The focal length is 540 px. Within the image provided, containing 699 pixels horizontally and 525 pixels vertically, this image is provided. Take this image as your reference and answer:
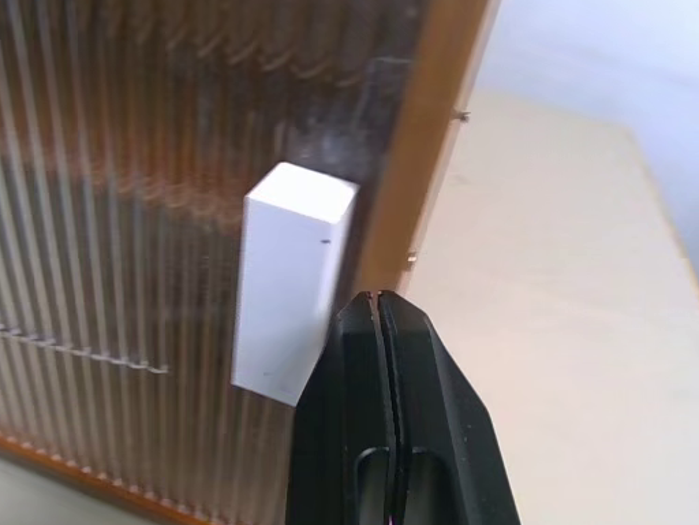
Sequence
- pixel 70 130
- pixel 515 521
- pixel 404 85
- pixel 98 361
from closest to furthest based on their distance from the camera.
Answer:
1. pixel 515 521
2. pixel 404 85
3. pixel 70 130
4. pixel 98 361

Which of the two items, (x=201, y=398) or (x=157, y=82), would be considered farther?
(x=201, y=398)

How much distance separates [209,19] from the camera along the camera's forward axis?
11.1 cm

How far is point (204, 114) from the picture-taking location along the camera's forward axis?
11.8cm

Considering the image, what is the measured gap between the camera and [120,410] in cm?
18.8

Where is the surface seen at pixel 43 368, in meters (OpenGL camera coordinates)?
(-0.110, -0.038, -0.187)

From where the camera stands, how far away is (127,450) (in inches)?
7.90

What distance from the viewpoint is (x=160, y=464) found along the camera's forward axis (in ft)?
0.654

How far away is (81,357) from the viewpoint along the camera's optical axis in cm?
17.7

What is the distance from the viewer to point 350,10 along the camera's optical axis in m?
0.097

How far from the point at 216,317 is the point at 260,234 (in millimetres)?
46

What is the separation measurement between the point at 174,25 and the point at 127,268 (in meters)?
0.067

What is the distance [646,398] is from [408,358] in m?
0.338

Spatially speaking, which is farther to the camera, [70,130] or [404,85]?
[70,130]

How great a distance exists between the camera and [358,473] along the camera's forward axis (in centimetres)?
6.6

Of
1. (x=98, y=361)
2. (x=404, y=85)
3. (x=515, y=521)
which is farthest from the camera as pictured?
(x=98, y=361)

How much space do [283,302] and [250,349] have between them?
0.015 meters

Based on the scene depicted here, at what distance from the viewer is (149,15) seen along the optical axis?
113mm

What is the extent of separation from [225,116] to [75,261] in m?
0.074

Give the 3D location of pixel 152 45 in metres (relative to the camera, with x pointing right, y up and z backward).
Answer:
(-0.043, 0.047, -0.117)

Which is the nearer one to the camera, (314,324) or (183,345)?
(314,324)

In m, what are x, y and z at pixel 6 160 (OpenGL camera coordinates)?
(-0.093, 0.028, -0.143)

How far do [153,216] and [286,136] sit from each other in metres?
0.044
